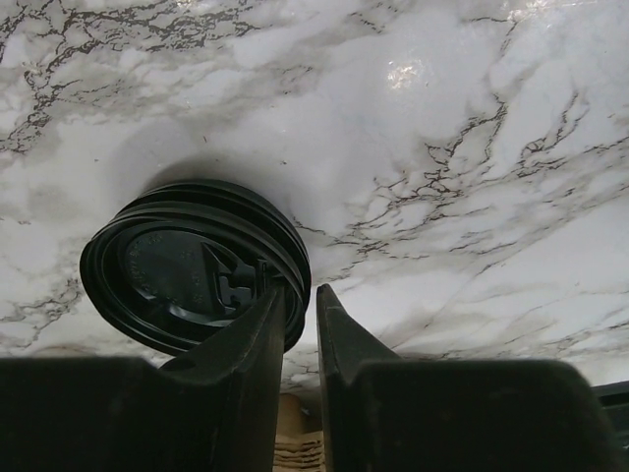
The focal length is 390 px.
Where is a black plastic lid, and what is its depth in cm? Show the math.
Position in the image: (195, 250)
Endpoints: (80, 271), (307, 263)
Size in pixels = √((307 − 80)² + (271 − 263)²) = 227 px
Physical size ≈ 9.0 cm
Distance = focal length × physical size ÷ size in pixels = 390 × 9.0 ÷ 227 = 15.5 cm
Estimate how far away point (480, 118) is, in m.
0.141
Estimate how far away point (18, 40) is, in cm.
13.2
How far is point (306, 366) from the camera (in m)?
0.262
